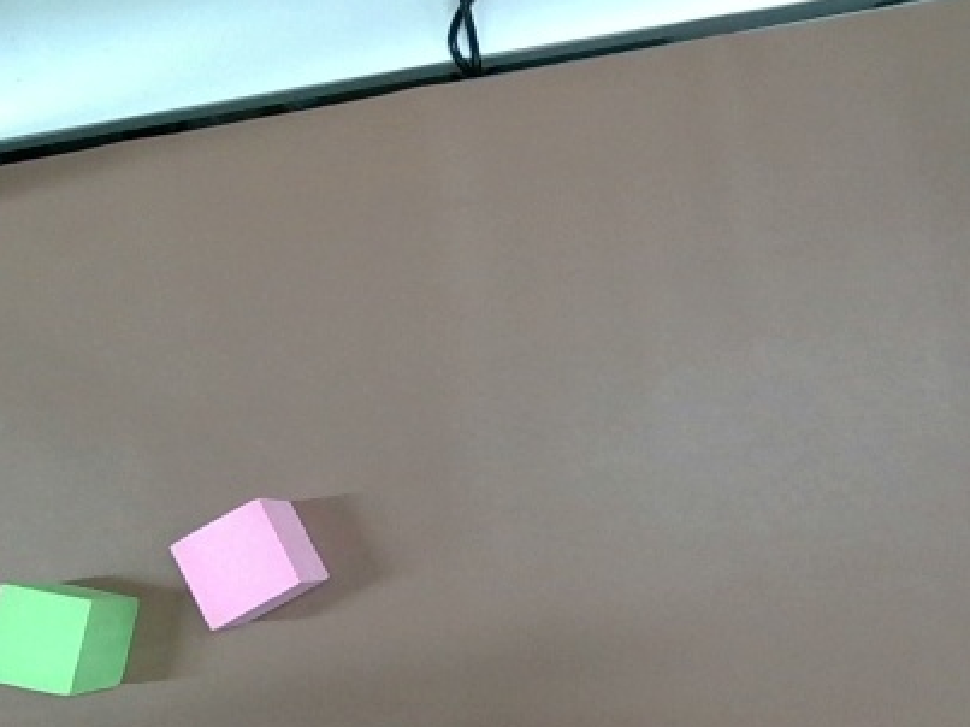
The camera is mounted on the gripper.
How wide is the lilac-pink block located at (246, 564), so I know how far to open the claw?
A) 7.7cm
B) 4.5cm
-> A) 7.7cm
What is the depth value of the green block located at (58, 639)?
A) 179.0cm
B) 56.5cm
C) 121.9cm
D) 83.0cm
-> B) 56.5cm
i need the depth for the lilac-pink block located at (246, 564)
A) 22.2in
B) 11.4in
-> A) 22.2in
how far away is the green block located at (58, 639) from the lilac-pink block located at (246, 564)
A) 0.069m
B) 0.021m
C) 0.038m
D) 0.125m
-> D) 0.125m
